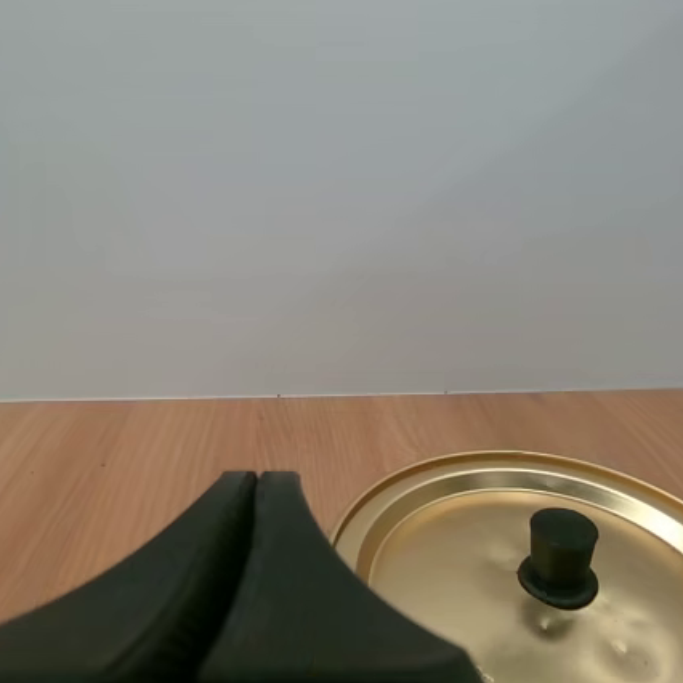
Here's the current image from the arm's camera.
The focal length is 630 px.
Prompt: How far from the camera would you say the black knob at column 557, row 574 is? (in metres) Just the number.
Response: 0.213

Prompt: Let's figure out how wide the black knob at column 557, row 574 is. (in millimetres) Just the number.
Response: 22

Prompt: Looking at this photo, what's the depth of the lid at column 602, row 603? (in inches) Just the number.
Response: 8.4

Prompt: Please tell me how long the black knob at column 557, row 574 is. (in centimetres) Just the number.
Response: 3.3

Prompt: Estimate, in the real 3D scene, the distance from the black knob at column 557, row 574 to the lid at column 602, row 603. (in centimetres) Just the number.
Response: 2.0

